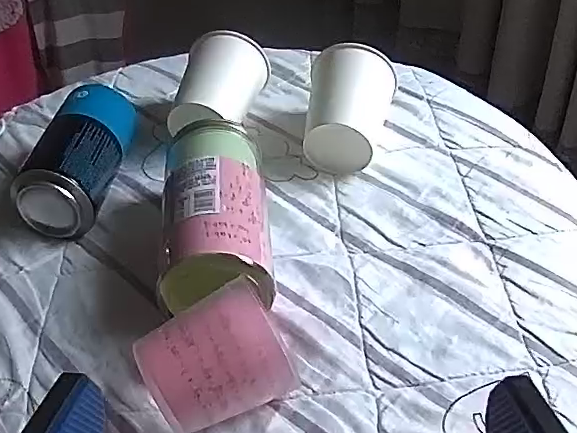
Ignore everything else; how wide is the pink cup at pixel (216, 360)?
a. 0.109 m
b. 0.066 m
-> b
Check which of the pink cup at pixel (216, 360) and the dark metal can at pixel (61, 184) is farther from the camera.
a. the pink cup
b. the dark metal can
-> b
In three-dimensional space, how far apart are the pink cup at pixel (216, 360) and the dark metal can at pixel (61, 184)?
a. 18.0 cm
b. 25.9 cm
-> a
